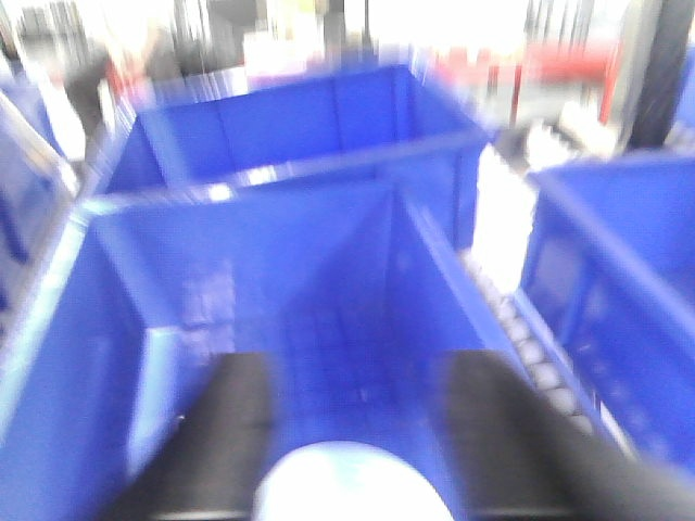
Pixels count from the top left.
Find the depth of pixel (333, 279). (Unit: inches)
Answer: 24.7 in
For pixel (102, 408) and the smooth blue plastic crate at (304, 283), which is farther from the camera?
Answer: the smooth blue plastic crate at (304, 283)
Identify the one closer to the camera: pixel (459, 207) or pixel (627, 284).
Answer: pixel (627, 284)
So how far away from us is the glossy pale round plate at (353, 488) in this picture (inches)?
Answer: 17.9 in
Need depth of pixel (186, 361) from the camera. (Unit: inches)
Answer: 24.1 in
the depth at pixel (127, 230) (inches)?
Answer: 21.9 in
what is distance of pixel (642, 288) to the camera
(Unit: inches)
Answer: 18.1 in
